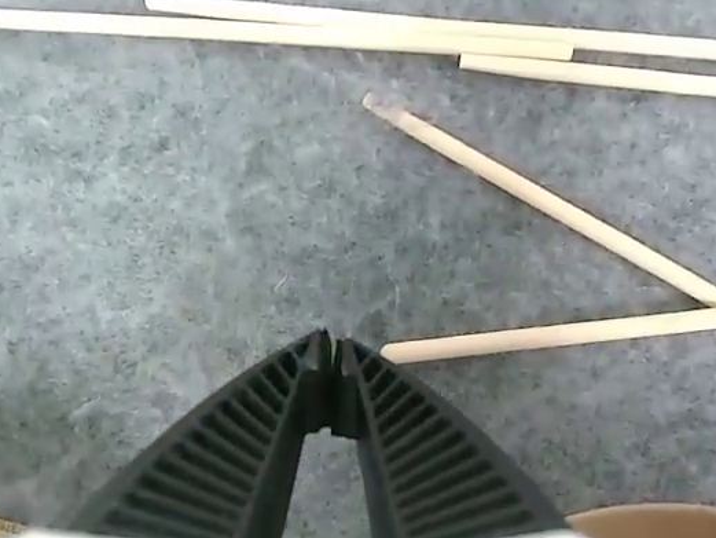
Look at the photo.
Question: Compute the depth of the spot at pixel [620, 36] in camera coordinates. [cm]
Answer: roughly 18.3 cm

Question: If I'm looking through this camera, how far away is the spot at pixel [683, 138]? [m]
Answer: roughly 0.181 m

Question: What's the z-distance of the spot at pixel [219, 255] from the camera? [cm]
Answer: roughly 17.7 cm

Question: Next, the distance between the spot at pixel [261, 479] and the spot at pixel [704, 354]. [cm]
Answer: roughly 13.5 cm

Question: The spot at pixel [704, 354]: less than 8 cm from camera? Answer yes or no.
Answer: no

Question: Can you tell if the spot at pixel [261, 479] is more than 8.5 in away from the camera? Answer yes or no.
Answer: no

